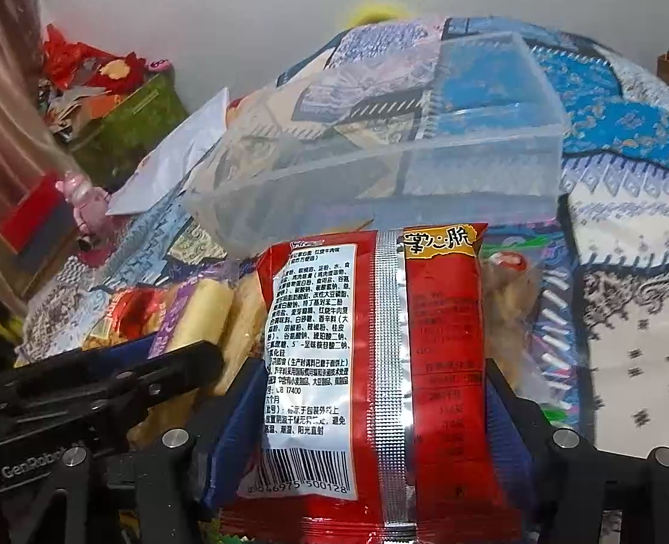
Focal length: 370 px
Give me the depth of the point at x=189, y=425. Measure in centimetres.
Roughly 7.9 centimetres.
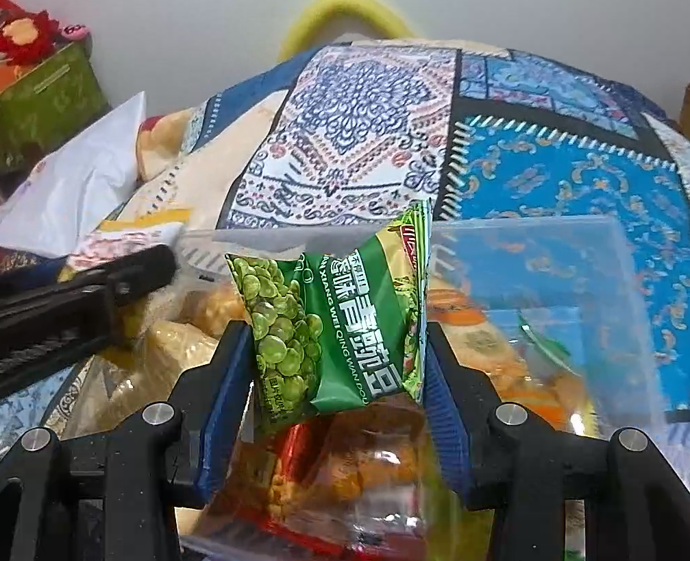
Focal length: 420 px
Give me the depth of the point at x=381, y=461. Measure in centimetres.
Roughly 15.1 centimetres.
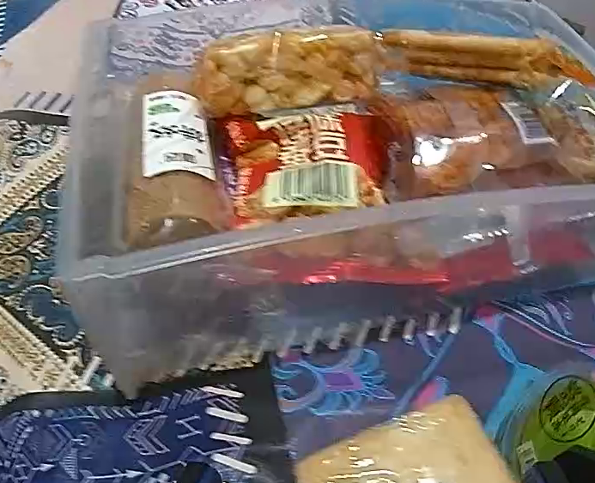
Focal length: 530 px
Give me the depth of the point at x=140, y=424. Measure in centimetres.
Roughly 17.8 centimetres.
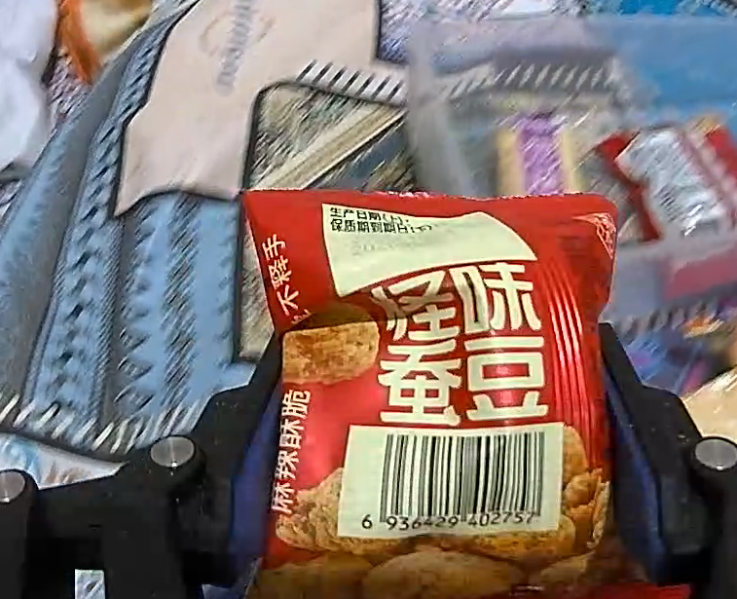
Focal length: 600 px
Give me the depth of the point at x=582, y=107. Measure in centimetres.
Roughly 35.6 centimetres.
